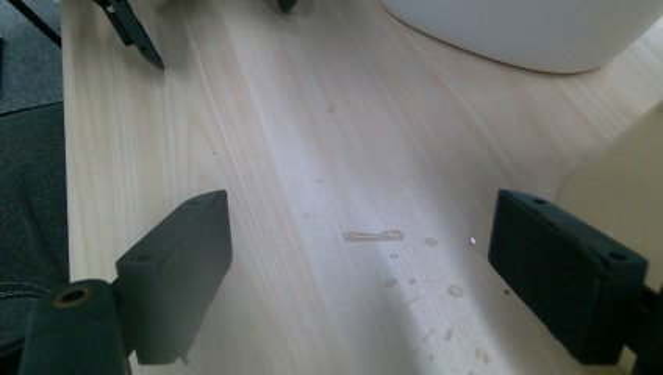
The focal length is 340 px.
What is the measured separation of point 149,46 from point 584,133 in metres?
0.256

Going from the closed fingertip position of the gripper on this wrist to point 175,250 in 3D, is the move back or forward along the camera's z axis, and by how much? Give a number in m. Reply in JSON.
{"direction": "back", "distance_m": 0.043}

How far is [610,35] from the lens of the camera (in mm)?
188

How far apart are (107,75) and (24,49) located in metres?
1.359

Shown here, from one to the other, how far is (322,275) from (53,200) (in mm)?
217

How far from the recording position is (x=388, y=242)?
0.545ft

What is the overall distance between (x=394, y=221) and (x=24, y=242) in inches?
10.01

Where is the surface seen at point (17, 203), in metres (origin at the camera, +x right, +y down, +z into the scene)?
(-0.222, 0.012, 0.240)

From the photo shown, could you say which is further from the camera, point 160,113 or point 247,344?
point 160,113

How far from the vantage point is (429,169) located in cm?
18.4

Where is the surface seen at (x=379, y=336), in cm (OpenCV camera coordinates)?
(2.1, 6.5, 14.7)

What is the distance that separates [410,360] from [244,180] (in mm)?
117

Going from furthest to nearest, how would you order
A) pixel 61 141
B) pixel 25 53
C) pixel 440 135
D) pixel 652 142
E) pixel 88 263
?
pixel 25 53, pixel 61 141, pixel 440 135, pixel 88 263, pixel 652 142

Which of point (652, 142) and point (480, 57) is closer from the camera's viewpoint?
point (652, 142)

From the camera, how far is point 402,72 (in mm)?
215

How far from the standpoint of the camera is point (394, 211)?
0.173m

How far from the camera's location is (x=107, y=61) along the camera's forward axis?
0.219 meters

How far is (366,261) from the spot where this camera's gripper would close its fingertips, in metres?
0.058

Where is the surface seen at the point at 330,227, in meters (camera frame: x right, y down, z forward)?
(0.000, 0.020, 0.170)

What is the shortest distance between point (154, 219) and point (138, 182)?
0.083 feet

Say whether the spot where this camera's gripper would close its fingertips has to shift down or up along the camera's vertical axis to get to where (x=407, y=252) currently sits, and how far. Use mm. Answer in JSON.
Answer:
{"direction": "down", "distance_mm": 25}

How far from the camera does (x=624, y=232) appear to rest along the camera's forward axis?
13.0cm

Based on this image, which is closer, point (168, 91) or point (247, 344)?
point (247, 344)

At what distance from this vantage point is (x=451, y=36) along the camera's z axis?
21.8 centimetres

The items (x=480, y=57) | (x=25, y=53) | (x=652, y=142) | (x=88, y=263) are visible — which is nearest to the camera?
(x=652, y=142)

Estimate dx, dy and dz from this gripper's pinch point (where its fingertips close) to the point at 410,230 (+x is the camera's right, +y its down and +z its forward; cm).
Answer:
(3.1, 1.5, 5.7)

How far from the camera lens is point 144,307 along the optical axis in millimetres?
64
